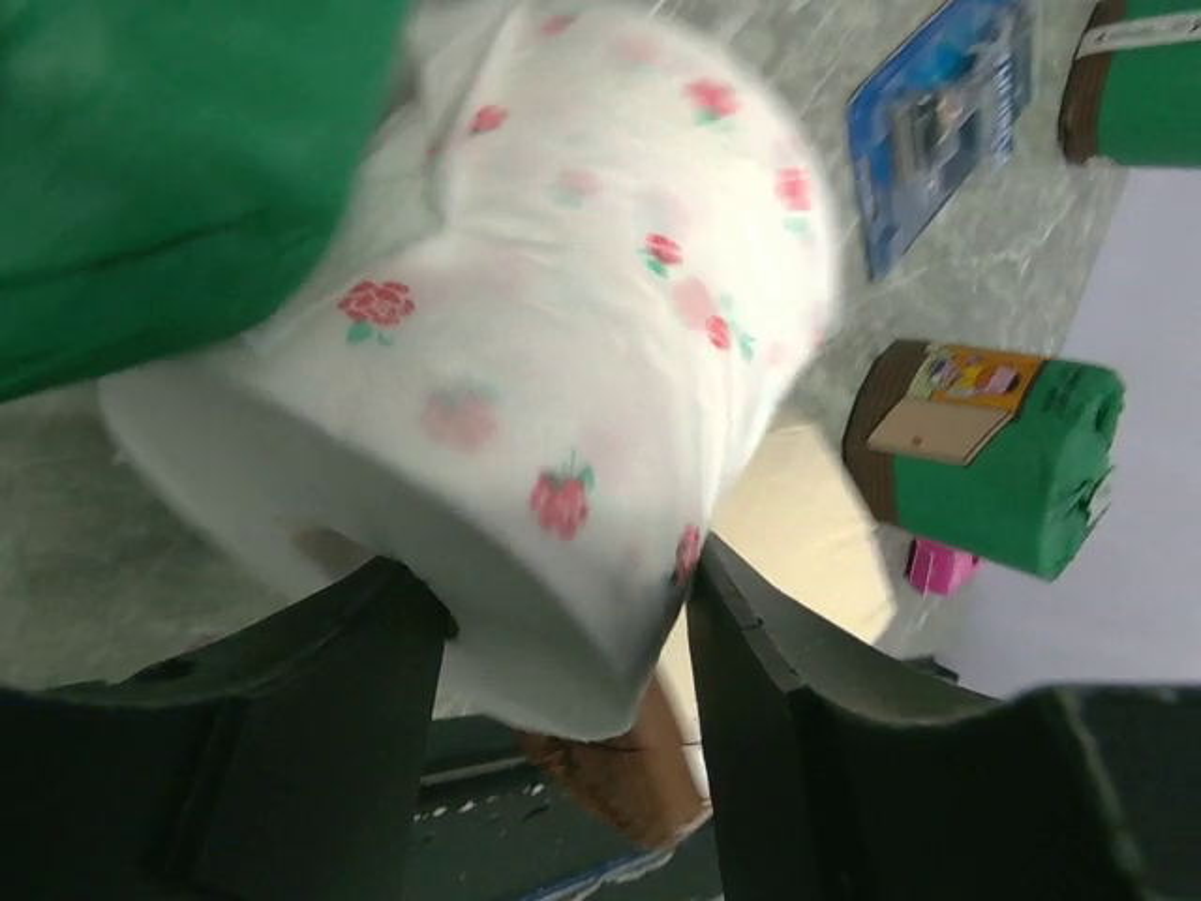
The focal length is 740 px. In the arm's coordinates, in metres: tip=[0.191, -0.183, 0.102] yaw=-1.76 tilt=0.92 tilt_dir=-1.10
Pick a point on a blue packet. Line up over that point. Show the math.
Blue packet: pixel (931, 117)
Where the gripper would land: (344, 431)
Error right in the picture ≈ 0.306 m
Error up in the picture ≈ 0.096 m
Picture right, in the arm's axes = (cos(yaw), sin(yaw)) = (cos(-1.76), sin(-1.76)) = (-0.188, -0.982)
Picture up, in the arm's axes = (-sin(yaw), cos(yaw)) = (0.982, -0.188)
Move = error right × picture right + error up × picture up = 0.306 × (-0.188, -0.982) + 0.096 × (0.982, -0.188) = (0.037, -0.319) m
Target = tip + move = (0.191, -0.183) + (0.037, -0.319) = (0.228, -0.502) m
Length of the move = √(0.037² + (-0.319)²) = 0.321 m
Already lined up (within 0.02 m)? 0.321 ≥ 0.02, so no
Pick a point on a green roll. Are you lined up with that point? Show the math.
Green roll: pixel (1019, 505)
Where the gripper would land: (344, 431)
Error right in the picture ≈ 0.284 m
Error up in the picture ≈ -0.080 m
Picture right, in the arm's axes = (cos(yaw), sin(yaw)) = (cos(-1.76), sin(-1.76)) = (-0.188, -0.982)
Picture up, in the arm's axes = (-sin(yaw), cos(yaw)) = (0.982, -0.188)
Move = error right × picture right + error up × picture up = 0.284 × (-0.188, -0.982) + (-0.080) × (0.982, -0.188) = (-0.132, -0.264) m
Target = tip + move = (0.191, -0.183) + (-0.132, -0.264) = (0.059, -0.447) m
Length of the move = √((-0.132)² + (-0.264)²) = 0.295 m
Lined up (within 0.02 m)? 0.295 ≥ 0.02, so no
